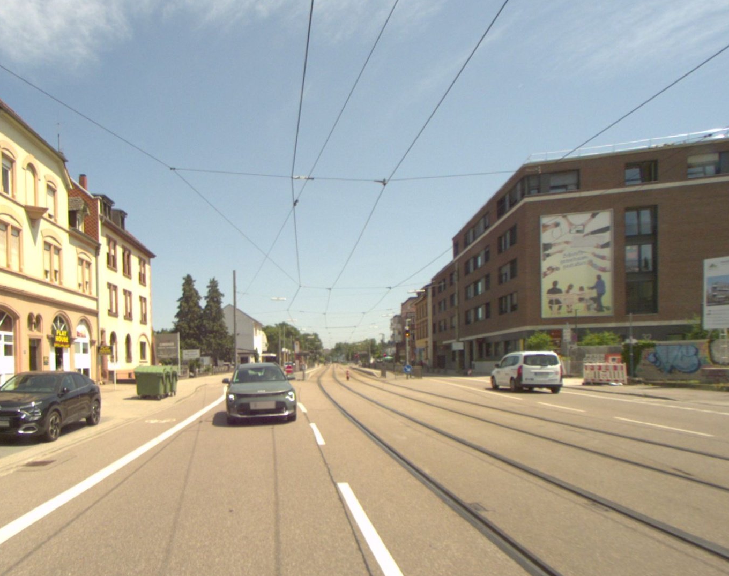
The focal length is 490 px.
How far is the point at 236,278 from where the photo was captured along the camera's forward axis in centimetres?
5433

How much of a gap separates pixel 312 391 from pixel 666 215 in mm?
34923

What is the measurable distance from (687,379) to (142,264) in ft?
118

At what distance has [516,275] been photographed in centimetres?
4859

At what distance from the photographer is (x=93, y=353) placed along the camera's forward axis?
2774cm

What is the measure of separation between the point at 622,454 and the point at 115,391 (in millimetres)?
23095

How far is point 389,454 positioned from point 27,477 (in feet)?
19.9

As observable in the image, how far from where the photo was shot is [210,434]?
1085 cm

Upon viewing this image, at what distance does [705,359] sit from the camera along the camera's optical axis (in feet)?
87.7

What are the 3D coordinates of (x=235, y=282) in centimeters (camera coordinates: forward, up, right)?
(5528, 89, -1507)

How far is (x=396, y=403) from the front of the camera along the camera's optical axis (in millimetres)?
16883

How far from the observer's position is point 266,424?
11942 millimetres

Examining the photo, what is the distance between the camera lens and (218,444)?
9442 millimetres

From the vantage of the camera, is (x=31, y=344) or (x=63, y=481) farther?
(x=31, y=344)

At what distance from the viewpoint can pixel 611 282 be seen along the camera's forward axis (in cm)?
4553

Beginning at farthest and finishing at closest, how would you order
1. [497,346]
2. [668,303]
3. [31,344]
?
[497,346]
[668,303]
[31,344]

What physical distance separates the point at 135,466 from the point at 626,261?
4493cm

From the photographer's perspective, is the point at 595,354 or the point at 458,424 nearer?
the point at 458,424

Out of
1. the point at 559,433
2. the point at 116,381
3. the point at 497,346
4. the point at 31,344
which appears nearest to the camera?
the point at 559,433

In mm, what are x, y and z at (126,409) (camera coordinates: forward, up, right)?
(16313, -4363, -8852)

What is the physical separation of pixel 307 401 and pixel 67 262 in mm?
17330

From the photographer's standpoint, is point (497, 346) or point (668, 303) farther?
point (497, 346)

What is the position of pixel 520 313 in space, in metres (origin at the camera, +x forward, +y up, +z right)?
(47.13, -2.53, 12.46)
